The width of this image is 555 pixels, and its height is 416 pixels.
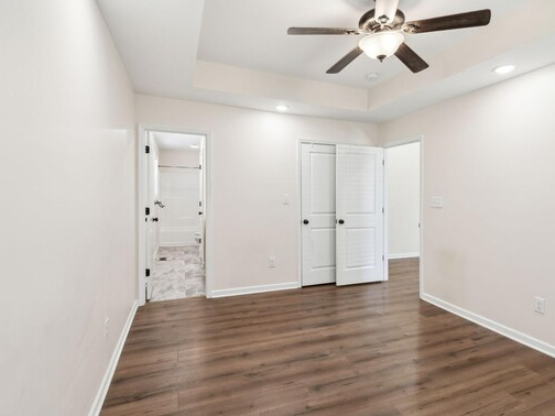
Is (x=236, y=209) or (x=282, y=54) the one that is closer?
(x=282, y=54)

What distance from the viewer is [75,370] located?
5.06 ft

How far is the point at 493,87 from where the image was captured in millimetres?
2810

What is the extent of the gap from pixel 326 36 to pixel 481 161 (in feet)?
6.64

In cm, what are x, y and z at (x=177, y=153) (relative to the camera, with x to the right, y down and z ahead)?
(-258, -145, 813)

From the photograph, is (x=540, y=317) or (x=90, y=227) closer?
(x=90, y=227)

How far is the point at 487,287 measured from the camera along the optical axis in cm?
293

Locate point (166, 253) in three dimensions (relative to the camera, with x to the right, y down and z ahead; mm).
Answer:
(-2481, 1028, 7135)

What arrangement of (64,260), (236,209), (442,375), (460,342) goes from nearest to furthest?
(64,260) < (442,375) < (460,342) < (236,209)

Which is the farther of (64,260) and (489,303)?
(489,303)

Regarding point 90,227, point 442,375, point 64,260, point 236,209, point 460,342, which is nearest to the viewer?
point 64,260

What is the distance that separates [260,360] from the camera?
2449 mm

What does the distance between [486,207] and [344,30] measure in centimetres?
229

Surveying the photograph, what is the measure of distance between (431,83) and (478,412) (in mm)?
2826

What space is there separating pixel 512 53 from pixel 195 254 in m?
6.44

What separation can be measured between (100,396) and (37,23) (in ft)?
6.67

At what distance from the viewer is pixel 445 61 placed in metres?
2.77

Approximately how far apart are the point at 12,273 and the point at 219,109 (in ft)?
10.6

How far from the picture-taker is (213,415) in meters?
1.87

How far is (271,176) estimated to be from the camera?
13.5 feet

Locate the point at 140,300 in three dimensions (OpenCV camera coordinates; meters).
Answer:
(-1.58, 1.08, 3.71)

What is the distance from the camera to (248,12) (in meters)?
2.37

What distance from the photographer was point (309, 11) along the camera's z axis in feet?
7.64
